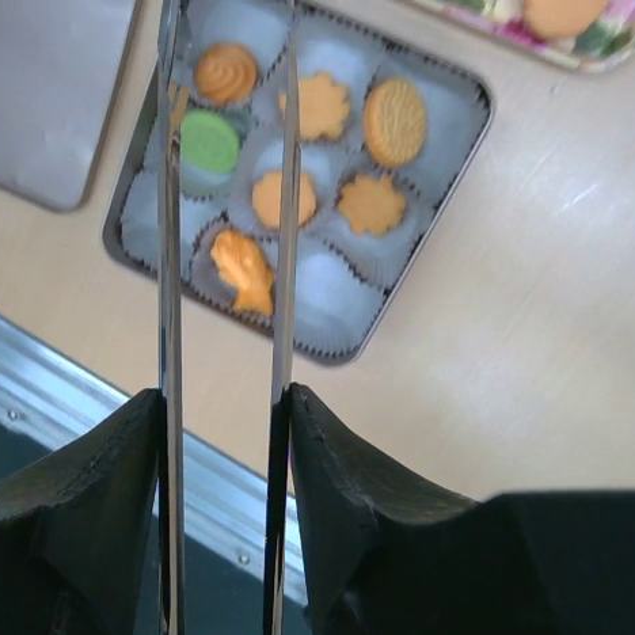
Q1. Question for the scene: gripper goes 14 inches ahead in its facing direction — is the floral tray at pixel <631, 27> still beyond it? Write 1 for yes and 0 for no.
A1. 0

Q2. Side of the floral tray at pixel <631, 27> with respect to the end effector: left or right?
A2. The floral tray at pixel <631, 27> is positioned to the gripper's right.

